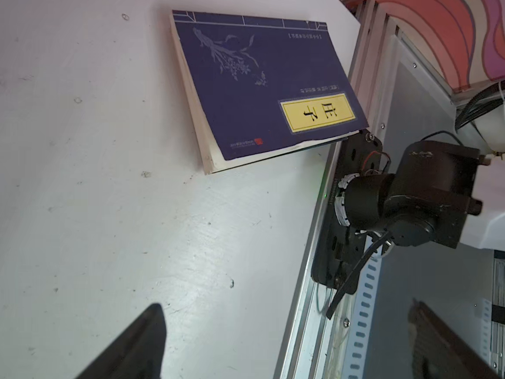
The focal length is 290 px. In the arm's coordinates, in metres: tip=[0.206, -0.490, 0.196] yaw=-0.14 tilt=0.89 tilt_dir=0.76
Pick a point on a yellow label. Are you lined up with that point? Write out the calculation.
Yellow label: at (313, 112)
Spot straight below the gripper: (151, 258)
Gap right in the picture ≈ 0.131 m
Gap up in the picture ≈ 0.128 m
Picture right, in the arm's axes = (cos(yaw), sin(yaw)) = (cos(-0.14), sin(-0.14)) = (0.990, -0.140)
Picture up, in the arm's axes = (-sin(yaw), cos(yaw)) = (0.140, 0.990)
Move = gap right × picture right + gap up × picture up = 0.131 × (0.990, -0.140) + 0.128 × (0.140, 0.990) = (0.148, 0.108) m
Goal = tip + move = (0.206, -0.490) + (0.148, 0.108) = (0.354, -0.382) m
Length of the move = √(0.148² + 0.108²) = 0.183 m
Lined up (within 0.02 m)? 0.183 ≥ 0.02, so no
